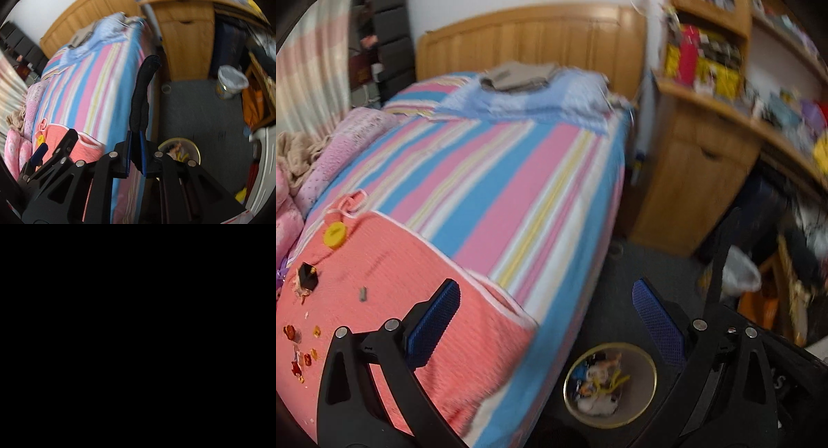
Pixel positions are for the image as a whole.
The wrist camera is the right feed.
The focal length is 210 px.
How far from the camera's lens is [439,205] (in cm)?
38.7

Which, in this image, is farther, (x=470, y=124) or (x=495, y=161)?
(x=470, y=124)

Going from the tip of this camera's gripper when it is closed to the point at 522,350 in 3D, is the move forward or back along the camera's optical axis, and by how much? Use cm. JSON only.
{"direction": "forward", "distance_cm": 9.0}

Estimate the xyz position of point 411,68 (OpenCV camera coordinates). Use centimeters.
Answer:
(-101.4, -112.3, 100.8)

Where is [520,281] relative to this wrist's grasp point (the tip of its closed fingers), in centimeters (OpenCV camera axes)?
(-3.8, 4.7, 15.2)

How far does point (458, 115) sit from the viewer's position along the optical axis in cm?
71.4

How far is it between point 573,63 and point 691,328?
1070 millimetres

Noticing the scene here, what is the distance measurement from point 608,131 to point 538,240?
0.44 metres

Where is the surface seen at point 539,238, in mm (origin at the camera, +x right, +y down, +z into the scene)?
(-15, 25, 330)

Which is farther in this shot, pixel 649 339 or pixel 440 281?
pixel 649 339

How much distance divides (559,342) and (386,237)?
0.38 m

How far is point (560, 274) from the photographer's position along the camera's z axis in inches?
11.99

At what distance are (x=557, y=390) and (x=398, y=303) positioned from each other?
0.60 meters

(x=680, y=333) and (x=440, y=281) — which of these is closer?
(x=680, y=333)

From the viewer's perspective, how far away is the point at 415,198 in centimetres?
41.1

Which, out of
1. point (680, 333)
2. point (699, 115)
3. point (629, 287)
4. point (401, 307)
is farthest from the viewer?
point (629, 287)

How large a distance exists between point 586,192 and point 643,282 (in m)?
0.33

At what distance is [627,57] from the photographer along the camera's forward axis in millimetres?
689

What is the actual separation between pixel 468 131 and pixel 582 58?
2.044 feet

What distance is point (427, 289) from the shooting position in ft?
0.82

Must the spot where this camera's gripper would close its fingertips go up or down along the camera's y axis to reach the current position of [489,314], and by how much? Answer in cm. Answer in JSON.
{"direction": "down", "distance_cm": 7.2}

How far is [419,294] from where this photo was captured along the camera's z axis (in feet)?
0.82

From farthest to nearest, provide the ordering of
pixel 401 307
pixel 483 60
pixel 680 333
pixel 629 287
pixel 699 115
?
pixel 483 60, pixel 629 287, pixel 699 115, pixel 401 307, pixel 680 333

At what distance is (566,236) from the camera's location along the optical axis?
340mm

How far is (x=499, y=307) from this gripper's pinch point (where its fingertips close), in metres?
0.13

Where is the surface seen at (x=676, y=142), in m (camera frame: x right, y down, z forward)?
(0.397, -0.247, 0.550)

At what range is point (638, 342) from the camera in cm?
66.5
